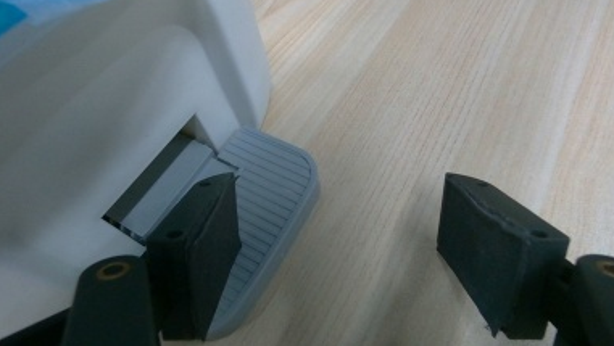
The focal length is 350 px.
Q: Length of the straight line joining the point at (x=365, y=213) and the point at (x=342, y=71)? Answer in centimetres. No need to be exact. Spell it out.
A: seven centimetres
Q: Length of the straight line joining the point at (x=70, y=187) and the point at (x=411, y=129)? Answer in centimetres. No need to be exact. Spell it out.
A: eleven centimetres
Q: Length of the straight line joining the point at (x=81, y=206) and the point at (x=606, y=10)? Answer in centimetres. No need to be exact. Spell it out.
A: twenty-two centimetres
